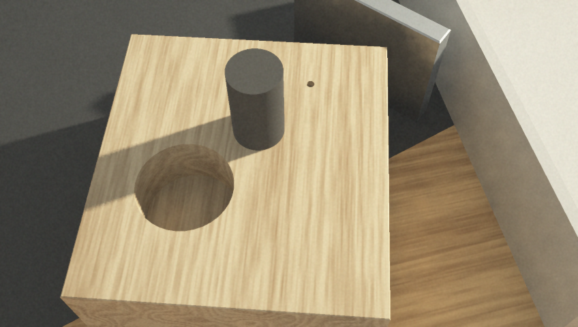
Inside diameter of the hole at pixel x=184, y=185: 0.046 metres
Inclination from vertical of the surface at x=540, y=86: 90°
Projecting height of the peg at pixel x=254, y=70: 0.044 metres
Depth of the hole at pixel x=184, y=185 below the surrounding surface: 0.030 metres
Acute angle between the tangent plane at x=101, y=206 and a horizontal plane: 0°
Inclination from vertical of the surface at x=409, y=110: 0°
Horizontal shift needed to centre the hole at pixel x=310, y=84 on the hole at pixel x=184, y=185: 0.083 metres
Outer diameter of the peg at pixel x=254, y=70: 0.025 metres
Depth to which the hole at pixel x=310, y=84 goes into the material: 0.003 metres
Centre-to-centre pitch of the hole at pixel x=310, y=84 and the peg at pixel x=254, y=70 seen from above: 0.037 metres
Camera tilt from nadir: 31°
